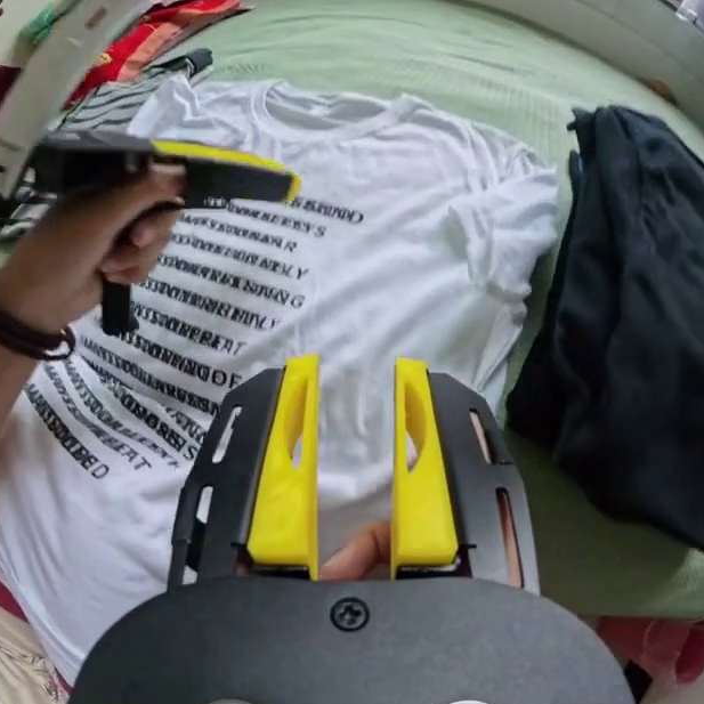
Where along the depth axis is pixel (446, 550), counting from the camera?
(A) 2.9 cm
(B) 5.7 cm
B
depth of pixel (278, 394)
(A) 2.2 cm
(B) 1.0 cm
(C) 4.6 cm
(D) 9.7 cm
D
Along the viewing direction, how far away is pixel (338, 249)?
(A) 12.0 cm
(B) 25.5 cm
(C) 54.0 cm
B
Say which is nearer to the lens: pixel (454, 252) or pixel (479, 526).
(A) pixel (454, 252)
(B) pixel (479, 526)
B
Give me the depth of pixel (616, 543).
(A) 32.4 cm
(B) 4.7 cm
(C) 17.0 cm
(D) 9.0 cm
C
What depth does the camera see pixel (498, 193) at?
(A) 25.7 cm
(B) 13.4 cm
A
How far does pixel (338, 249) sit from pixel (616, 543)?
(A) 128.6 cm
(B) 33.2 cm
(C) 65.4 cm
B
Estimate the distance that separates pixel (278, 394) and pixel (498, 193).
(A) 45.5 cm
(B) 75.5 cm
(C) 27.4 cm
C
